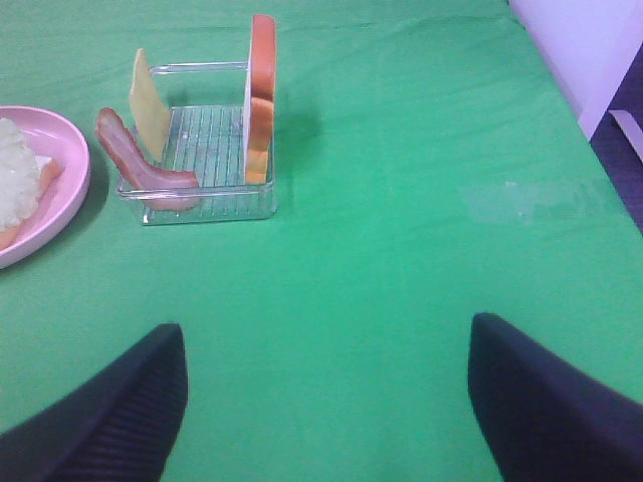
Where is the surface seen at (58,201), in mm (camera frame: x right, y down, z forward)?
(-245, -21, 474)

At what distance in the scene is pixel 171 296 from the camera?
0.413 m

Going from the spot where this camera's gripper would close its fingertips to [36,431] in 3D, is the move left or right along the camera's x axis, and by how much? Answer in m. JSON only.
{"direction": "left", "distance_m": 0.042}

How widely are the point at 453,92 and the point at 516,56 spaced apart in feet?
0.387

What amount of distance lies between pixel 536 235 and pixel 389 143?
17.4 cm

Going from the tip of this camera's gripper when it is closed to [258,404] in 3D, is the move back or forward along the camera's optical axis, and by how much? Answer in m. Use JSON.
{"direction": "forward", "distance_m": 0.236}

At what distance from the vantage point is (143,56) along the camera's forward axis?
50.7 centimetres

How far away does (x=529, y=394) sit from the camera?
9.1 cm

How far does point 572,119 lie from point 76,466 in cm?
59.8

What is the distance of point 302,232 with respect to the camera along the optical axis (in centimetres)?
45.6

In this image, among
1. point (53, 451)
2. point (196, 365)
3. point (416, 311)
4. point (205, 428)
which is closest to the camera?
point (53, 451)

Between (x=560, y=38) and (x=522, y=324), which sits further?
(x=560, y=38)

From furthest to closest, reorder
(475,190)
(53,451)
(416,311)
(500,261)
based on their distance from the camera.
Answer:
1. (475,190)
2. (500,261)
3. (416,311)
4. (53,451)

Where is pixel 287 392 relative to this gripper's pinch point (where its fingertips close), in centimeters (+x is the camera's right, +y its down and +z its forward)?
(-2.4, 9.0, 24.1)

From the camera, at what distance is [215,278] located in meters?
0.424

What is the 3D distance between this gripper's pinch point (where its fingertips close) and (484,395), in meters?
0.037

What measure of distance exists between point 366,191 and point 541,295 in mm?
180

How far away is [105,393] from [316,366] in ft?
0.987

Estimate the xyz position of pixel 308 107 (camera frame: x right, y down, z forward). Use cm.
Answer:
(-1.4, -13.2, 57.2)

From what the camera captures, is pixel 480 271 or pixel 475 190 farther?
pixel 475 190

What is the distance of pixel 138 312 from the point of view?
40.3 cm

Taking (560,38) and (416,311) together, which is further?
(560,38)

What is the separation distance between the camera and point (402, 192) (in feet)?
1.601

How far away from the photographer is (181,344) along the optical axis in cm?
11.6

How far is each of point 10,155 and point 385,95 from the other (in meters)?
0.385

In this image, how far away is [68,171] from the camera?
1.631 ft

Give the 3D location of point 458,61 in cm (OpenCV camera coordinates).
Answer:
(17.1, -20.2, 63.1)
